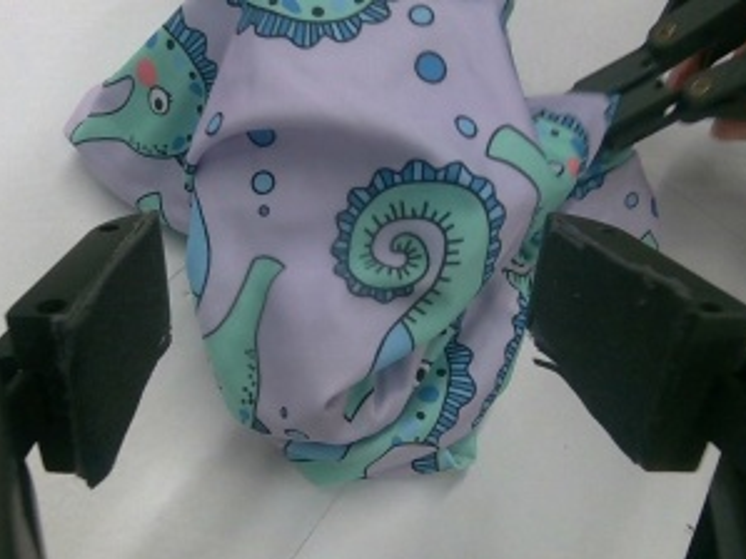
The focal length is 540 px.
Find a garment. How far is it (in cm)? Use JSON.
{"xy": [323, 131], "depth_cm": 12.5}
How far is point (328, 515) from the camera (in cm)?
17.0
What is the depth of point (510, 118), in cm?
13.5
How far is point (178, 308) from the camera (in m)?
0.19
